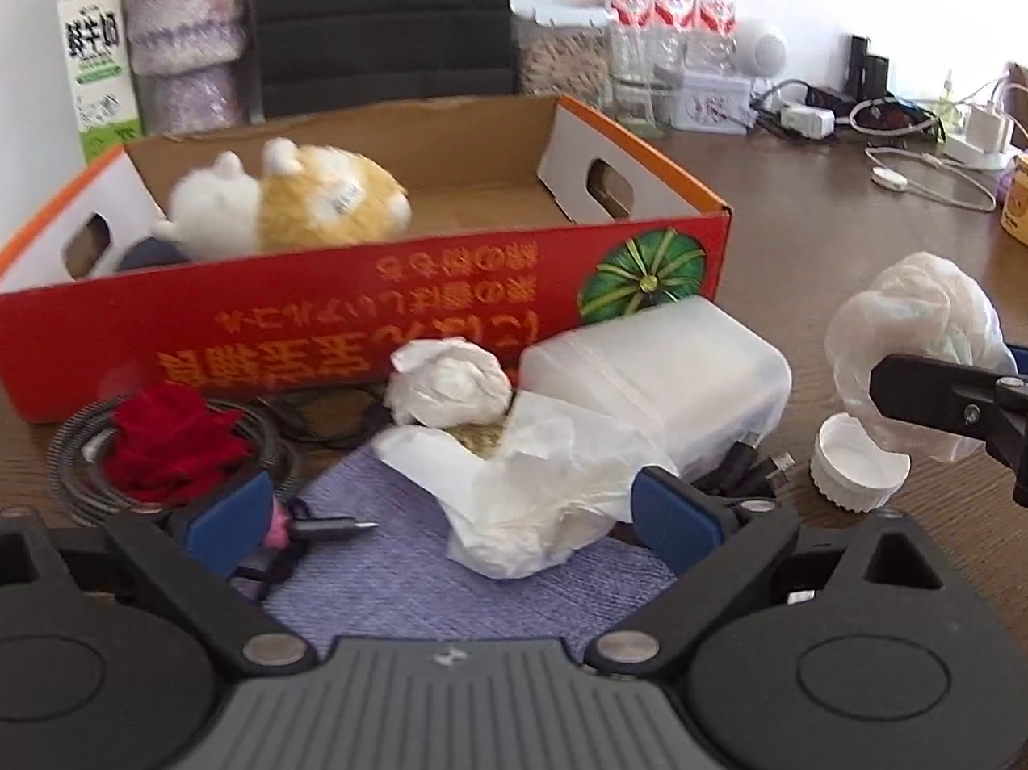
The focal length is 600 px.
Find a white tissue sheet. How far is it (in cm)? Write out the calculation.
Pixel: (446, 383)
Edges: (388, 383), (509, 383)
Size in the image = 509 - 388 = 121 px
Physical size ≈ 4.3 cm
Distance = focal length × physical size / size in the image = 600 × 4.3 / 121 = 21.3 cm
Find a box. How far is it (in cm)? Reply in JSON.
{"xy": [536, 201], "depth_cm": 42.4}
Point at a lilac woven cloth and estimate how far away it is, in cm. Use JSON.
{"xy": [392, 580], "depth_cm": 17.5}
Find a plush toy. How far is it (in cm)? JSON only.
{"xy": [316, 194], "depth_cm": 20.9}
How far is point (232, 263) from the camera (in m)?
0.204
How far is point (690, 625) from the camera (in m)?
0.062
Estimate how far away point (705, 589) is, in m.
0.069
